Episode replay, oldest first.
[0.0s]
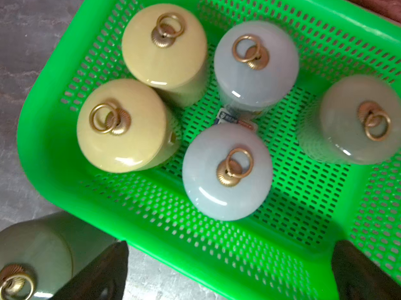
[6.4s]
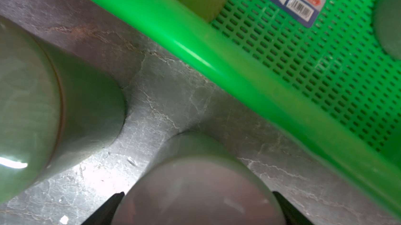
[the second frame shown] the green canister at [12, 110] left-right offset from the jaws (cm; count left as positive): 6.8
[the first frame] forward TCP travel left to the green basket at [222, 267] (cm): 5.0
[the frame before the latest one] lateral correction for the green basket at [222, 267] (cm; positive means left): 0.3
